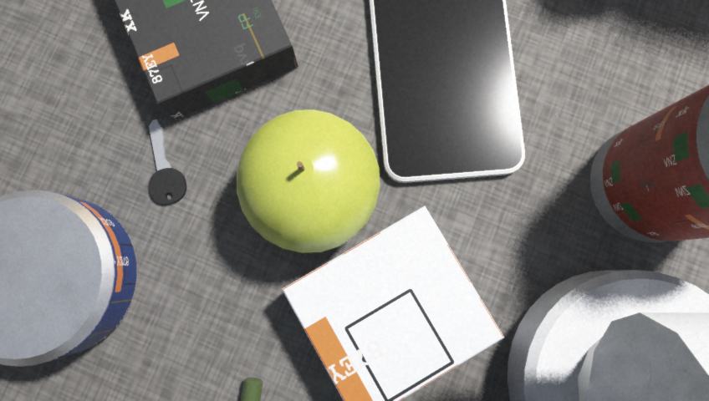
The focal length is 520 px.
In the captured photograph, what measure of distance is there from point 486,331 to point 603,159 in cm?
11.3

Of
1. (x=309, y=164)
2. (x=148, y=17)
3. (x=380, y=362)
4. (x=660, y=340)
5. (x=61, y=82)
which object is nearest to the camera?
(x=660, y=340)

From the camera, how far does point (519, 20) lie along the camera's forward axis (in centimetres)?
30.1

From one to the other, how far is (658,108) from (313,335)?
22.9cm

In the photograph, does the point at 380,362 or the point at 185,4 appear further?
the point at 185,4

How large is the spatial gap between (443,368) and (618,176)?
0.13 m

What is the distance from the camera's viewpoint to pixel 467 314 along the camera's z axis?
0.819 ft

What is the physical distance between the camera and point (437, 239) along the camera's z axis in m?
0.26

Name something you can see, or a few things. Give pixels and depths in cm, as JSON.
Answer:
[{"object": "box", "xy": [392, 312], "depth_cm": 25.0}]

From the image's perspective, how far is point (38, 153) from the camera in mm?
292

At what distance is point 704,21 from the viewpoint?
300 millimetres

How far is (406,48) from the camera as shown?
290 mm

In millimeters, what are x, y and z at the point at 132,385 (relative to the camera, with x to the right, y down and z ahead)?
(-118, 98, 274)

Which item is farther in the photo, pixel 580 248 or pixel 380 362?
pixel 580 248

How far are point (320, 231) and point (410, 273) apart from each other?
52mm

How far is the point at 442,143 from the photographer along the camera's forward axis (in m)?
0.28

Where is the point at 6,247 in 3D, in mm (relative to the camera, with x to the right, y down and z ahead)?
(-168, 23, 249)

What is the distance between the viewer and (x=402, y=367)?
9.71 inches
